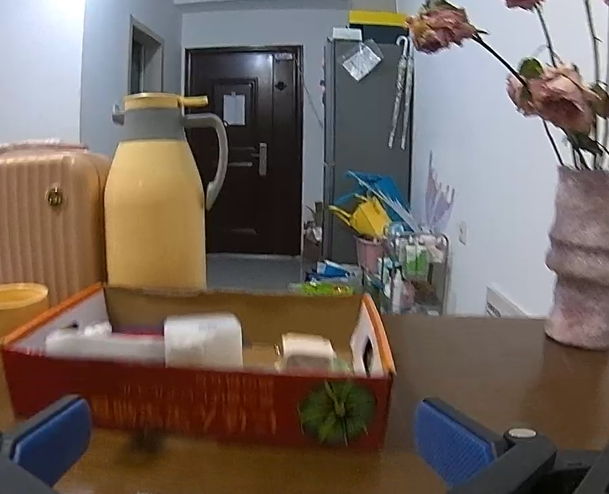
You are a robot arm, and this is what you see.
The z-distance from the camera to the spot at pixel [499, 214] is 1.6 m.
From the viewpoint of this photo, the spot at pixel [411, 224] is 2.5 m away.
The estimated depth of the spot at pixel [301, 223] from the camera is 4.9 m.
